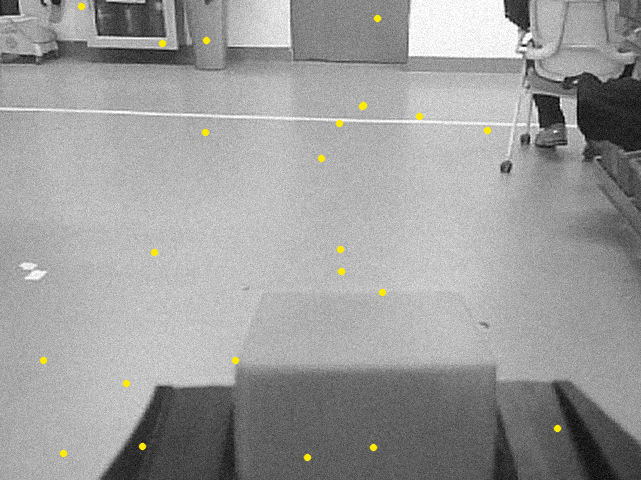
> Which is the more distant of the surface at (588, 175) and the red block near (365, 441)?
The surface at (588, 175) lies farther out.
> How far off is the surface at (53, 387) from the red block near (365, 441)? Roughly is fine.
The distance is about 2.0 meters.
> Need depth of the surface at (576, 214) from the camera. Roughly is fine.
Roughly 2.9 meters from the viewpoint.
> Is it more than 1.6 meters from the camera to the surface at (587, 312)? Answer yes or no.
Yes
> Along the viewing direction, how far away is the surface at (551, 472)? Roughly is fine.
Looks like 0.1 meters.
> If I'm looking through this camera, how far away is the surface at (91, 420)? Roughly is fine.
Depth: 1.8 meters.
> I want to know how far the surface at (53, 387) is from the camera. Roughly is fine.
About 1.9 meters.
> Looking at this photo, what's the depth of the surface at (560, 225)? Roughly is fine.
About 2.8 meters from the camera.
